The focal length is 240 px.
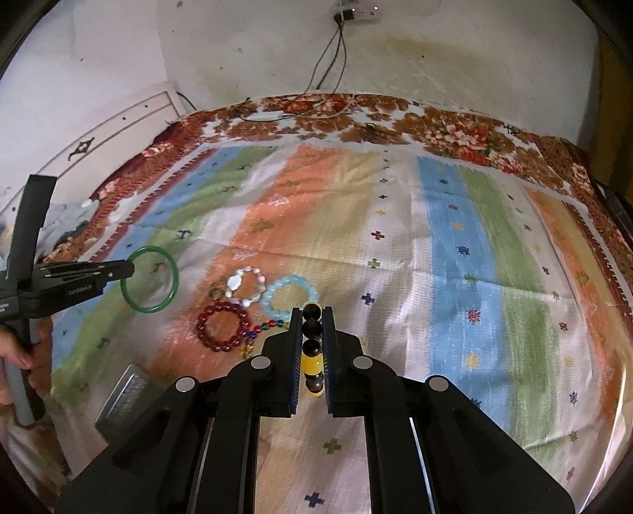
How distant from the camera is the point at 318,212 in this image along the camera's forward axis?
41.0 centimetres

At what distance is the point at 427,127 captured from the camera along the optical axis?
65.7 cm

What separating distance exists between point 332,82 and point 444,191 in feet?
2.260

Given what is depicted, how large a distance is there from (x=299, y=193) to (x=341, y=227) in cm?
13.3

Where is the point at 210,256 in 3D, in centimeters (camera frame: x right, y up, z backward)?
(-16.4, 0.4, -35.5)

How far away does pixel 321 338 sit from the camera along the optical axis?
113 mm

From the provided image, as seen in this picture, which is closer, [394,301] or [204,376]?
[204,376]

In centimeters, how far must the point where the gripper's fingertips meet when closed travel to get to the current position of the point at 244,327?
16.7

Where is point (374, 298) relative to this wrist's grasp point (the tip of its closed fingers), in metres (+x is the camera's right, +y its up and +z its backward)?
(0.070, -0.011, -0.155)

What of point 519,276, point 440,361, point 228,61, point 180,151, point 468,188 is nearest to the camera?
point 440,361

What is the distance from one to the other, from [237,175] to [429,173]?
1.464ft

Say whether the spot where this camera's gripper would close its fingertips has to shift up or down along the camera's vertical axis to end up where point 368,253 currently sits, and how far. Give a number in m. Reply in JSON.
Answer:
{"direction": "up", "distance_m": 0.045}

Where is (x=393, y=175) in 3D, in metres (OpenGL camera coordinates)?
(0.168, 0.179, -0.483)

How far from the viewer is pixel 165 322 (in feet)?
0.889

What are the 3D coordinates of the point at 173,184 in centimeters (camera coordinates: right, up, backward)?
(-38.3, 20.2, -55.2)

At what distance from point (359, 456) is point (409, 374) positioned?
96 millimetres

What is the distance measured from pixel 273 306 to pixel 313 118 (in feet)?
2.359

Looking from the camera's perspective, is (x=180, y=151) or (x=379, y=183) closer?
(x=379, y=183)

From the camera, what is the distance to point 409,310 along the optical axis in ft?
0.876

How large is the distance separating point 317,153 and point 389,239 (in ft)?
1.120

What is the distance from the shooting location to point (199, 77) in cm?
84.6

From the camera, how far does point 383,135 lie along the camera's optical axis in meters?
0.646

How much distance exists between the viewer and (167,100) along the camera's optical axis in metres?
0.868

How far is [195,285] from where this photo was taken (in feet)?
1.034

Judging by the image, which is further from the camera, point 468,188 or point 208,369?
point 468,188

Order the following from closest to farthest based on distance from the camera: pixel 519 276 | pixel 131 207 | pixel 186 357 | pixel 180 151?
pixel 186 357 < pixel 519 276 < pixel 131 207 < pixel 180 151

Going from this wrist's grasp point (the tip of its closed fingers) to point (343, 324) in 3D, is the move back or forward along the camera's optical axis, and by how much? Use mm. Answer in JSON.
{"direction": "forward", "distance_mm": 137}
